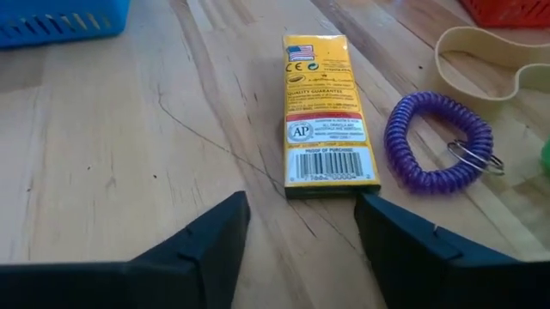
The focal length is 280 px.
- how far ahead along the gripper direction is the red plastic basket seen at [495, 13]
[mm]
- 84 millimetres
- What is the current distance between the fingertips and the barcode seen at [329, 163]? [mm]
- 20 millimetres
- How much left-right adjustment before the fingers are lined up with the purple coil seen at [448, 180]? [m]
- Right 0.050 metres
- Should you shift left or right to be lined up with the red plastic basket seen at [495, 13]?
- Right
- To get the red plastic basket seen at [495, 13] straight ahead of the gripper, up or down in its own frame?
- Up
